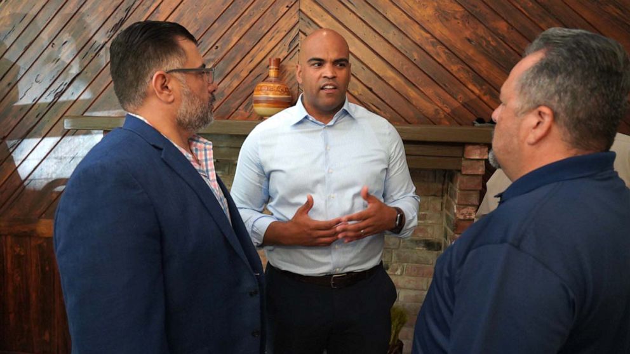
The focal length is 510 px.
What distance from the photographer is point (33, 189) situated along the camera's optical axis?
136 inches

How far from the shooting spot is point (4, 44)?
3.35 m

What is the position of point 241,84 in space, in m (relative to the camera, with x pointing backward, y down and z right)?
(-3.11, -0.57, -0.45)

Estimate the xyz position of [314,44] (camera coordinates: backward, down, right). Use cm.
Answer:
(-212, -55, 0)

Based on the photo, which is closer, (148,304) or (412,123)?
(148,304)

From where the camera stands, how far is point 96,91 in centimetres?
327

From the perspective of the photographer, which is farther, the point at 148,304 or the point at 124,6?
the point at 124,6

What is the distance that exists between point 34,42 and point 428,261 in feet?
9.56

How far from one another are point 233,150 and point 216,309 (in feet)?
5.51

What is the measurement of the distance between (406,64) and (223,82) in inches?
43.7

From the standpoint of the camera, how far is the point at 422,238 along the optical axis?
3.14 m

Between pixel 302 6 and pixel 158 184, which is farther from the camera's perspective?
pixel 302 6

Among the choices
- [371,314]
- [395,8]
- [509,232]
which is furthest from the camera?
[395,8]

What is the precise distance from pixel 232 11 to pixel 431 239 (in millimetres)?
1861

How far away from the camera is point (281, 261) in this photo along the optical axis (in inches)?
79.8

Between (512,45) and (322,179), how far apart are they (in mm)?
1602

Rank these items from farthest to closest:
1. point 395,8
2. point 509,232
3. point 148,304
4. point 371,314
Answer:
point 395,8
point 371,314
point 148,304
point 509,232

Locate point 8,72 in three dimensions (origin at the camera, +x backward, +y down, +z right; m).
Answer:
(-3.38, -0.70, -2.04)

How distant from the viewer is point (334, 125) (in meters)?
2.10

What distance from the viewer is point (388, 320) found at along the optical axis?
6.70 ft

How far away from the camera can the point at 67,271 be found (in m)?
1.14

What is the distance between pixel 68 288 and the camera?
45.0 inches

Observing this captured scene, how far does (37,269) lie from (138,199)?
276 centimetres
